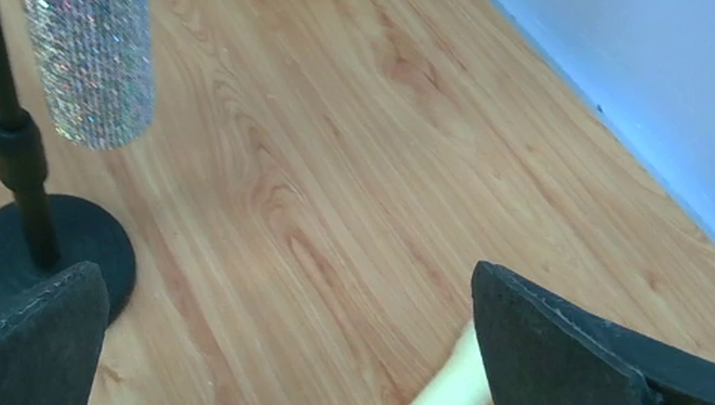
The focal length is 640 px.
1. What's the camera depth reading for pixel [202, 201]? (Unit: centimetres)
46.0
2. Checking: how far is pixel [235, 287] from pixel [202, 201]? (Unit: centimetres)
7.3
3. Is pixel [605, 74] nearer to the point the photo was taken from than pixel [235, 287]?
No
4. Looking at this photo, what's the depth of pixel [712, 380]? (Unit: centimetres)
8.5
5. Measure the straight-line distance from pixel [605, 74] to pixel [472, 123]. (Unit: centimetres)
16.7
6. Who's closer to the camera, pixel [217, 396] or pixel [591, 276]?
pixel [217, 396]
